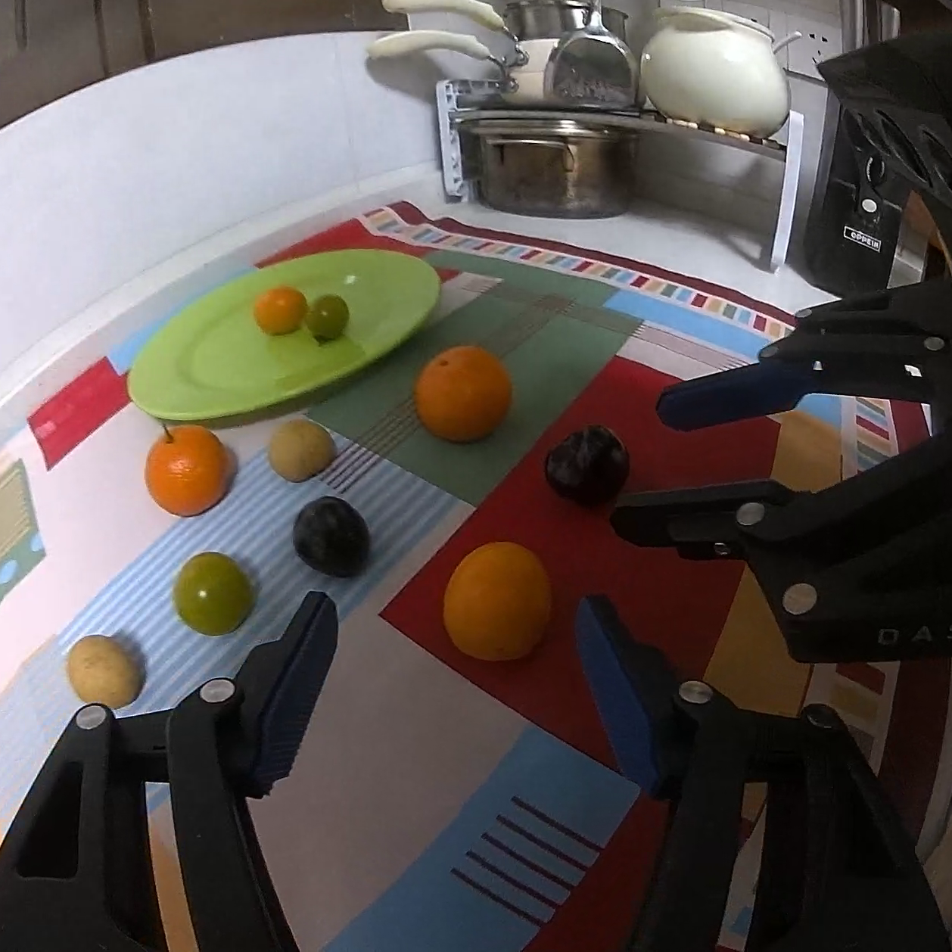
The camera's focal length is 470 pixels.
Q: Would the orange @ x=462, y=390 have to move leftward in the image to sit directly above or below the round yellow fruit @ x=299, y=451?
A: Yes
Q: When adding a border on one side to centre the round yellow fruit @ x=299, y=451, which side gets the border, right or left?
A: Left
